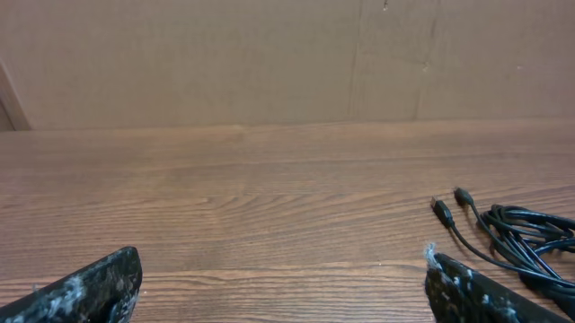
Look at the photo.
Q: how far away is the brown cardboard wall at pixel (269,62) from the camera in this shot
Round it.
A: 57 cm
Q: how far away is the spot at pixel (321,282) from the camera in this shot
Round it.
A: 28 cm
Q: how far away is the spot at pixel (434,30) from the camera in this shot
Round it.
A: 55 cm
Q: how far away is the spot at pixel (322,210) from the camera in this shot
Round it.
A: 37 cm
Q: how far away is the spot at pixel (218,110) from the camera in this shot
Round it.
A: 61 cm
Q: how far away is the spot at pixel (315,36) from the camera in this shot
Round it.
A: 55 cm
